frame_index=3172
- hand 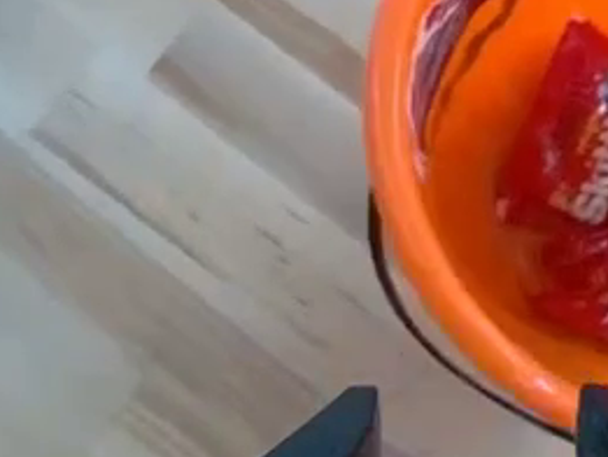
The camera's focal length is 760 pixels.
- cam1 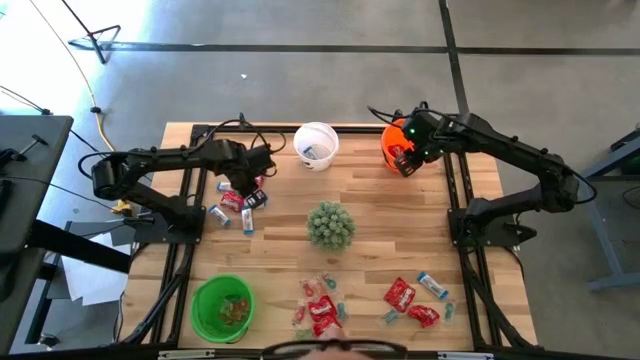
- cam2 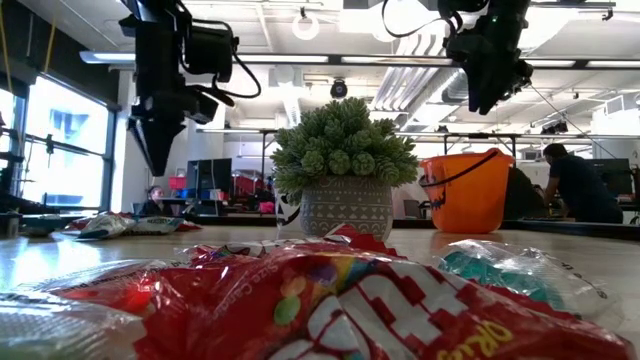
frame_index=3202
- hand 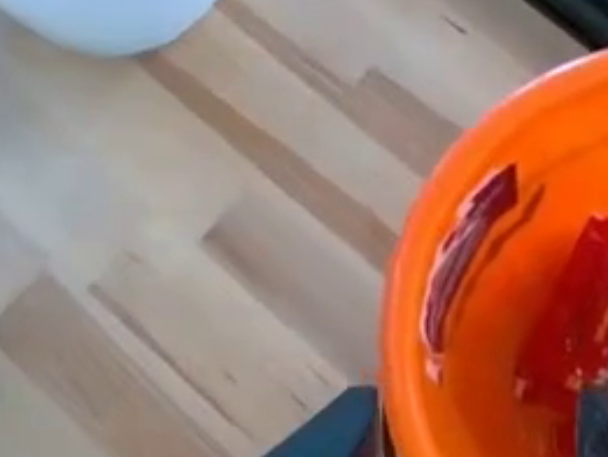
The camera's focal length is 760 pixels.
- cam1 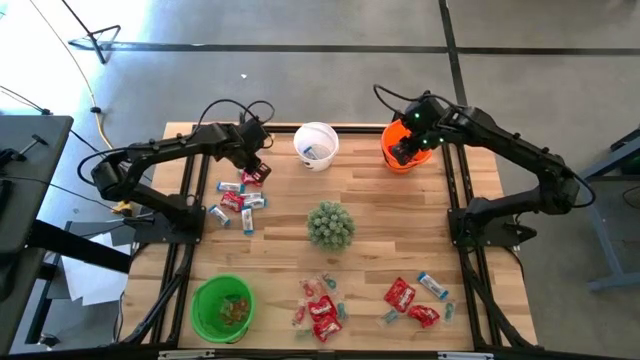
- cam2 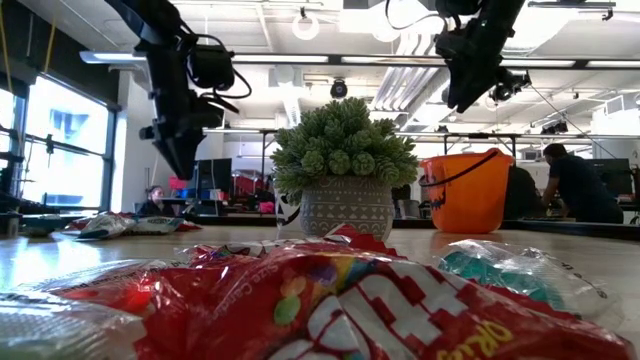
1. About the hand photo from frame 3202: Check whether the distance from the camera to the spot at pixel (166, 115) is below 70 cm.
yes
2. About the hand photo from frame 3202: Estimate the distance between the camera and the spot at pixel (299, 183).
Looks like 34.6 cm.
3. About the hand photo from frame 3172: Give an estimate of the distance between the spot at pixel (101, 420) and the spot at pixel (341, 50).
Roughly 17.9 cm.
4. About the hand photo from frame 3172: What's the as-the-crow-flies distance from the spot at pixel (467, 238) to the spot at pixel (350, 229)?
Around 4.9 cm.
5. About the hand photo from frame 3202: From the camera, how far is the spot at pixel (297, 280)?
Roughly 33.5 cm.
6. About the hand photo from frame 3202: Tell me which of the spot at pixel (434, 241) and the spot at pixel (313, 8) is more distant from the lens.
The more distant is the spot at pixel (313, 8).
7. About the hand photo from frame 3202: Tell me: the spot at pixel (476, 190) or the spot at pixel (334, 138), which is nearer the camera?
the spot at pixel (476, 190)
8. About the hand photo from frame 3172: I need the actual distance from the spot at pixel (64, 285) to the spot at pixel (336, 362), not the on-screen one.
Straight line: 11.4 cm.
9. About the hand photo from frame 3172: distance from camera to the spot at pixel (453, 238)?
Roughly 28.5 cm.
